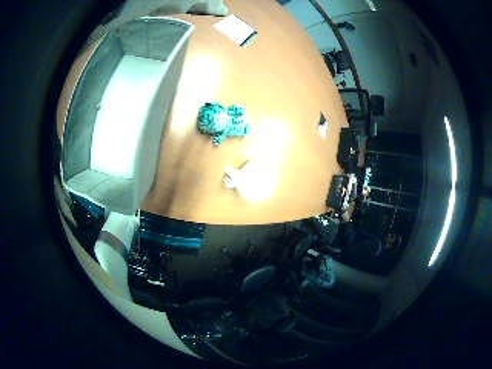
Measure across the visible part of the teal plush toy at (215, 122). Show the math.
Actual span ≈ 12.4 cm
Opposite edges: (197, 128), (243, 114)
Span in the image = √((243 - 197)² + (128 - 114)²) = 48 px
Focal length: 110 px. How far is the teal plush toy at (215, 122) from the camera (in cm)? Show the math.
Depth = focal length · actual span / span in the image = 110 · 12.4 / 48 = 28.4 cm
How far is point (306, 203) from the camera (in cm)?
74.9
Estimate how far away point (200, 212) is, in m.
0.317
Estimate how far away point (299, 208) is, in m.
0.683
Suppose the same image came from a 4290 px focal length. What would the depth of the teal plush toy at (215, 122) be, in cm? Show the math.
Depth = focal length · actual span / span in the image = 4290 · 12.4 / 48 = 1108.2 cm
